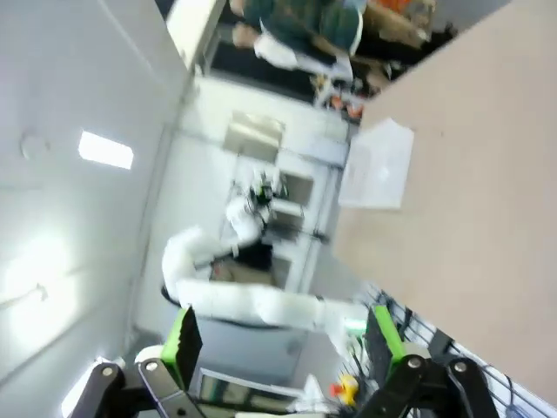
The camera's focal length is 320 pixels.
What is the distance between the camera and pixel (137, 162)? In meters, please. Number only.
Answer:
3.061
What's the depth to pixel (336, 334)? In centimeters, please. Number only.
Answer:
98.8
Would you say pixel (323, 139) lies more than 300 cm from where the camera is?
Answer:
Yes.
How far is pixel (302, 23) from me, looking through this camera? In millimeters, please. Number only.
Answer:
1740
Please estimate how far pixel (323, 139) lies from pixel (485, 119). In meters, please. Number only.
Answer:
3.666
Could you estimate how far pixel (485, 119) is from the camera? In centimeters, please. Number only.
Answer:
44.9
